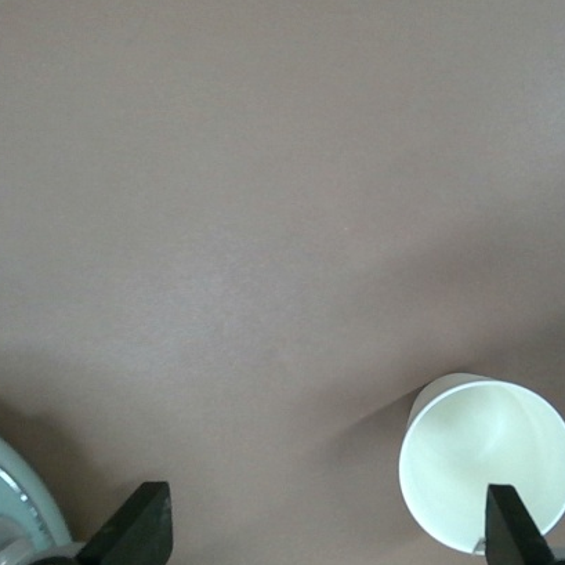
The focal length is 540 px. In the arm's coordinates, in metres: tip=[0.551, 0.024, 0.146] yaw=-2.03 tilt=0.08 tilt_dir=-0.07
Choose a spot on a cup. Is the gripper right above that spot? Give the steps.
Cup: at (478, 430)
Going straight down, the gripper lands at: (353, 414)
Gap right in the picture ≈ 0.072 m
Gap up in the picture ≈ -0.009 m
Picture right, in the arm's axes = (cos(yaw), sin(yaw)) = (cos(-2.03), sin(-2.03)) = (-0.443, -0.896)
Picture up, in the arm's axes = (-sin(yaw), cos(yaw)) = (0.896, -0.443)
Move = gap right · picture right + gap up · picture up = 0.072 · (-0.443, -0.896) + (-0.009) · (0.896, -0.443) = (-0.040, -0.061) m
Target = tip + move = (0.551, 0.024) + (-0.040, -0.061) = (0.511, -0.037) m
Distance to move = √((-0.040)² + (-0.061)²) = 0.073 m
Lined up (within 0.02 m)? 0.073 ≥ 0.02, so no
